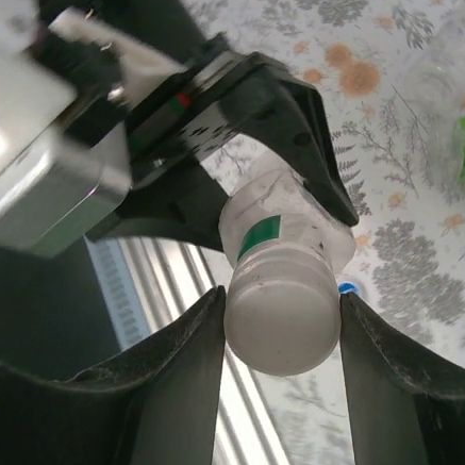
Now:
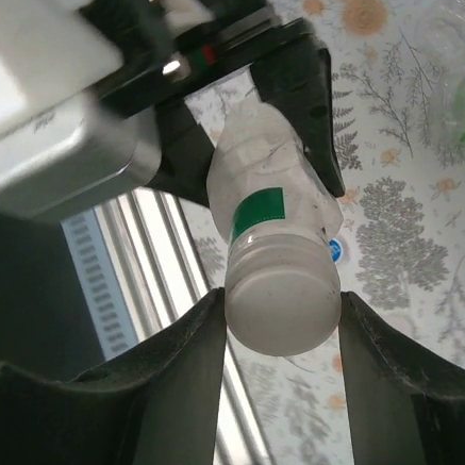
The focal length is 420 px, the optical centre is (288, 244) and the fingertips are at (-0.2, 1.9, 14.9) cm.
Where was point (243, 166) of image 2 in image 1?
[247, 203]
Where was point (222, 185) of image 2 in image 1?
[231, 224]
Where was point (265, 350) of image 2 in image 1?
[270, 368]
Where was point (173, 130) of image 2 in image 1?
[187, 184]
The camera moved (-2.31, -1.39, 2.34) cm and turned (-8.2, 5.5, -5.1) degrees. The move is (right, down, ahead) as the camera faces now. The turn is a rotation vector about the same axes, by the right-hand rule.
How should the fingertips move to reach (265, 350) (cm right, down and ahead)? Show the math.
Same point in image 1: (270, 368)
Lens distortion: small
Corrected for the turn = (270, 368) rotated by (8.2, -5.5, 5.1) degrees = (222, 302)
Parallax in y = 302 - 350 = -48 px
Pixels from centre = 302 - 244 = 58 px
Depth = (focal length * move down - pixels from centre * move ahead) / parallax = (420 * (-1.39) - 58 * 2.34) / (-48) = (-583.8 - 135.72) / (-48) = -719.52 / (-48) = 15.0 cm
Right of the camera = (x - centre x) * depth / focal length = (265 - 288) * 15.0 / 420 = -0.8 cm
Down from the camera = (y - centre y) * depth / focal length = (350 - 244) * 15.0 / 420 = 3.8 cm
From the fingertips = (right, down, depth) - fingertips = (-0.8, 3.8, 15.0) - (-0.2, 1.9, 14.9) = (-0.6, 1.9, 0.1) cm
Between the fingers? maybe
